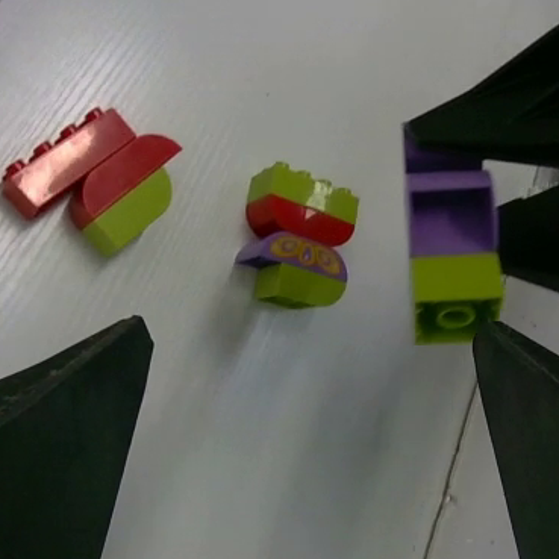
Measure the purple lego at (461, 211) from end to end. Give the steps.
True size ≈ 3.1 cm
Edges: (410, 215), (495, 210)
Apparent size = √((495 − 410)² + (215 − 210)²) = 85 px
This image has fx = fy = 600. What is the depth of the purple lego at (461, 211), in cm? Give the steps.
Depth = focal length × true size / apparent size = 600 × 3.1 / 85 = 21.9 cm
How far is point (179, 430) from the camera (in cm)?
32.9
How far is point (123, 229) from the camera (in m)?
0.298
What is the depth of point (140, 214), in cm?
30.4
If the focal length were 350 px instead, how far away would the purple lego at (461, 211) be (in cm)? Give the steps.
Depth = focal length × true size / apparent size = 350 × 3.1 / 85 = 12.8 cm
